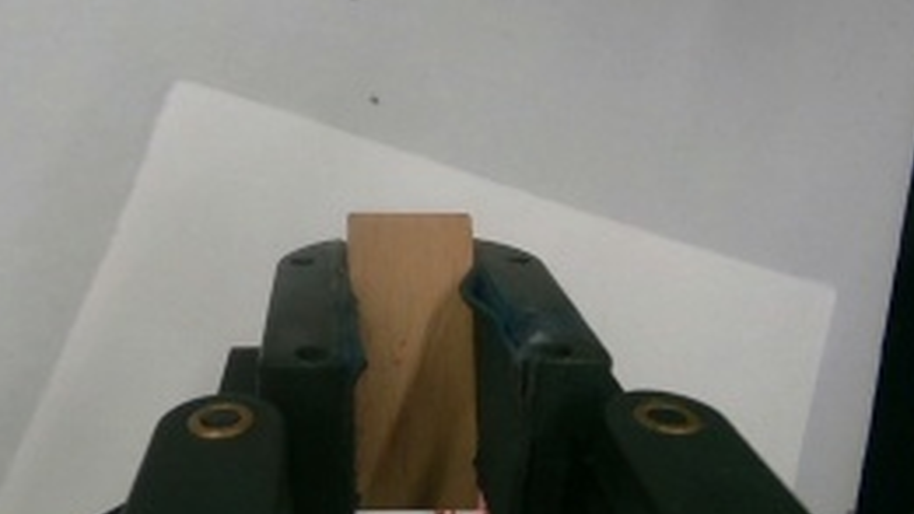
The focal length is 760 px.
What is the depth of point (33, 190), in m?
0.162
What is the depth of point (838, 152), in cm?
16.6
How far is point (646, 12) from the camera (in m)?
0.173
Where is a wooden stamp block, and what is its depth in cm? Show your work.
Location: (414, 358)
Endpoints: (410, 213), (418, 507)
Span in pixels = sqrt((418 - 410)^2 + (507 - 213)^2) = 294 px
Real span: about 4.0 cm
Depth = focal length * real span / span in pixels = 760 * 4.0 / 294 = 10.3 cm
